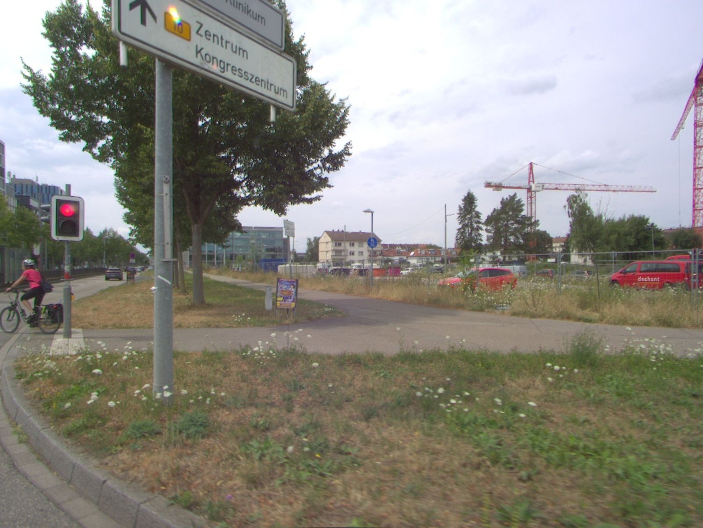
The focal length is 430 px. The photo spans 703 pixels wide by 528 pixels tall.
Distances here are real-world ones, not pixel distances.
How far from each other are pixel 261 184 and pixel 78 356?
8399mm

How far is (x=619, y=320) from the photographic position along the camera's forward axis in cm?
1160

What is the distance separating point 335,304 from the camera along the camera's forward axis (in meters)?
18.5

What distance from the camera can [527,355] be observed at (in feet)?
24.1

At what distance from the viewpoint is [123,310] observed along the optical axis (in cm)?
1521

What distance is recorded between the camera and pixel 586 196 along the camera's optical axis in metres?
67.4

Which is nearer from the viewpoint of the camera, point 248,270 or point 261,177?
point 261,177

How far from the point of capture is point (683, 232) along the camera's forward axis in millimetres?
66139

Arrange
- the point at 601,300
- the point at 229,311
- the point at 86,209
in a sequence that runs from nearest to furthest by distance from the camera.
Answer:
the point at 86,209 < the point at 601,300 < the point at 229,311

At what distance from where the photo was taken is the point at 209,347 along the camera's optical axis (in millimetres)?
8242

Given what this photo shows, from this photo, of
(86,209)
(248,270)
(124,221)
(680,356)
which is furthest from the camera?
(248,270)

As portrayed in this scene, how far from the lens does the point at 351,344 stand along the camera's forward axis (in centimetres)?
908

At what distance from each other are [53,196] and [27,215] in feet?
118

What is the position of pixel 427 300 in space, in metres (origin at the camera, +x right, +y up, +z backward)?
(3.06, -1.44, -17.58)

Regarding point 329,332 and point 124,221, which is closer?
point 329,332

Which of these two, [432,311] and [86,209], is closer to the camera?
[86,209]

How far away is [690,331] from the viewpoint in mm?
10610

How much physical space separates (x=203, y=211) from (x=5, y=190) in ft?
79.6

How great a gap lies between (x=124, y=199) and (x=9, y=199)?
7233 millimetres

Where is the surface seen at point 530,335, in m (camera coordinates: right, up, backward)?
(4.14, -1.59, -10.11)

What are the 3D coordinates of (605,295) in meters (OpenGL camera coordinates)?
(7.44, -0.90, -12.90)

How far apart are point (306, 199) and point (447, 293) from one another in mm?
7110

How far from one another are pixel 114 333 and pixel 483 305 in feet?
37.3
